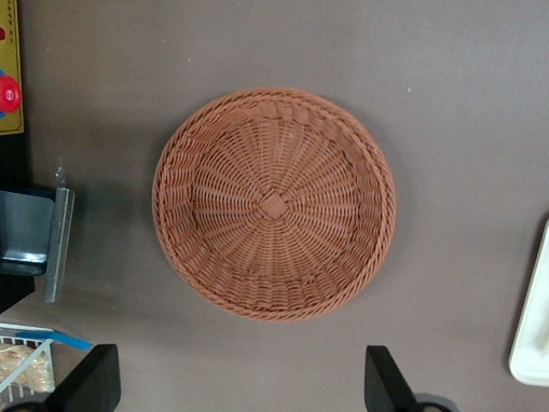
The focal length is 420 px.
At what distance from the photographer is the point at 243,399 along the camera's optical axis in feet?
2.144

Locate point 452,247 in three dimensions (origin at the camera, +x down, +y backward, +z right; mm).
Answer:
(55, -544, 233)

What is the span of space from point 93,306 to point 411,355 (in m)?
0.481

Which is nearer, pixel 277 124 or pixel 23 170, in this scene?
pixel 277 124

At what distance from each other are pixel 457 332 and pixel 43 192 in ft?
1.912

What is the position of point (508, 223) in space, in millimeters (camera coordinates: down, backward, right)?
(23, -527, 297)

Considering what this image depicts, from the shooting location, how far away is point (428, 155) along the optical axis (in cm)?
51.4

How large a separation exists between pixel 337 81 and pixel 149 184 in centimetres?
27.9

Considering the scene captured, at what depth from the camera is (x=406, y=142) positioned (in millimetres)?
513

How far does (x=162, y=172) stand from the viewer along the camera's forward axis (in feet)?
1.653

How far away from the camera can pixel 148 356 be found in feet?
2.134

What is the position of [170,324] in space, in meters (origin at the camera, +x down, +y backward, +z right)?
(0.179, -0.628, -0.157)

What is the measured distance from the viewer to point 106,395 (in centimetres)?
13.5

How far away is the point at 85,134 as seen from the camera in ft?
1.824

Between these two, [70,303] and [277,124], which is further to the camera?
[70,303]

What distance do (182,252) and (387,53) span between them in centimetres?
34.9

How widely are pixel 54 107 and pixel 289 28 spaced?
321 millimetres

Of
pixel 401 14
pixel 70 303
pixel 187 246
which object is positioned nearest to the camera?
pixel 401 14

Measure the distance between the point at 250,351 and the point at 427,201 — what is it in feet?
1.103

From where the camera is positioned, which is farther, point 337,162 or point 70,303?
point 70,303

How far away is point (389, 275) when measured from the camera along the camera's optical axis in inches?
22.26

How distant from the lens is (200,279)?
21.47 inches

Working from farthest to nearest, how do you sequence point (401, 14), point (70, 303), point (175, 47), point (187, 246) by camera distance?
point (70, 303), point (187, 246), point (175, 47), point (401, 14)
